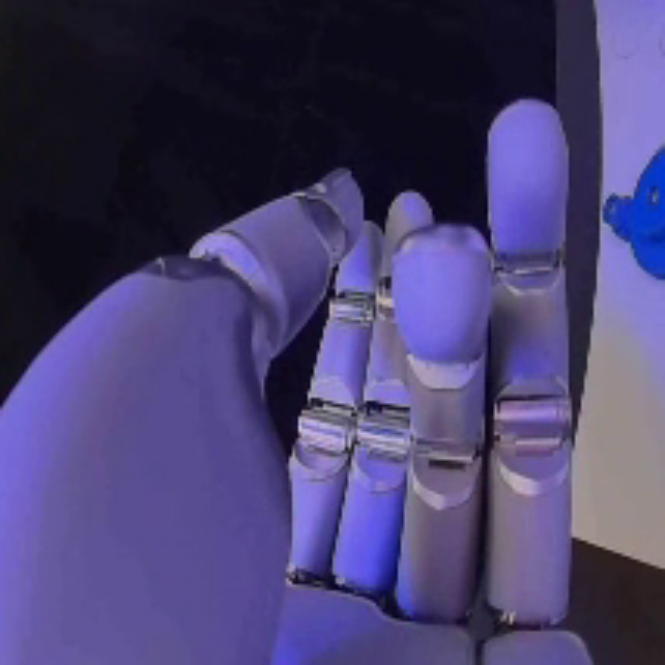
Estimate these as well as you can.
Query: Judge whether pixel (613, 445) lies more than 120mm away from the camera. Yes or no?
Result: yes
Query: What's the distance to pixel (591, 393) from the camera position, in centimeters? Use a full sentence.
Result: The estimated depth of pixel (591, 393) from the camera is 25.9cm.
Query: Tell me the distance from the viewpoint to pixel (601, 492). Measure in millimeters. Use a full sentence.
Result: Pixel (601, 492) appears at a camera distance of 224mm.
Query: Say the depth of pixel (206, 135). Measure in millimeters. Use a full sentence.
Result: In camera coordinates, pixel (206, 135) has a depth of 704mm.
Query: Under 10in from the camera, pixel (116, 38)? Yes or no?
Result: no
